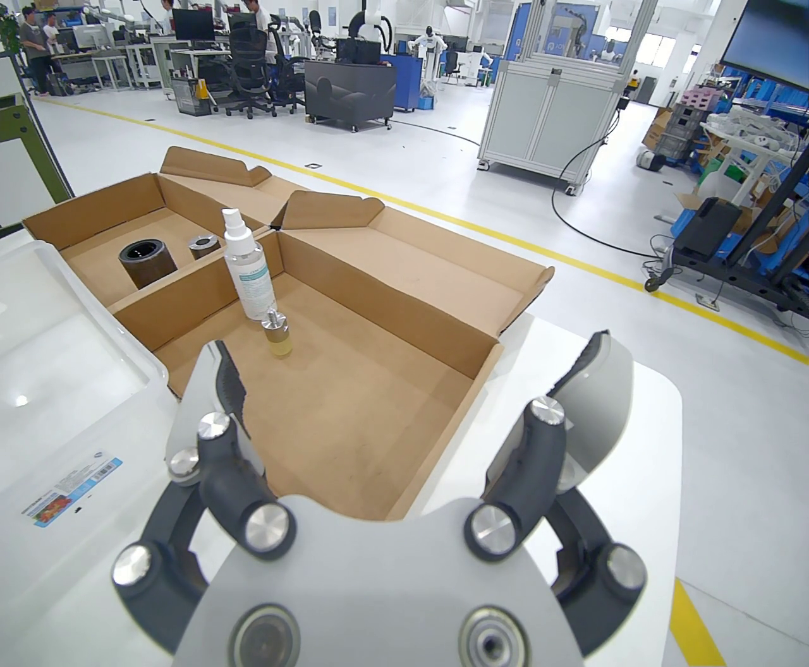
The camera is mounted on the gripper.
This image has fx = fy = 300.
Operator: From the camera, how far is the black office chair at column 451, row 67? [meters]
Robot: 6.253 m
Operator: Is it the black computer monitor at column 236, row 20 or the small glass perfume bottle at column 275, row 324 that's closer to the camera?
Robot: the small glass perfume bottle
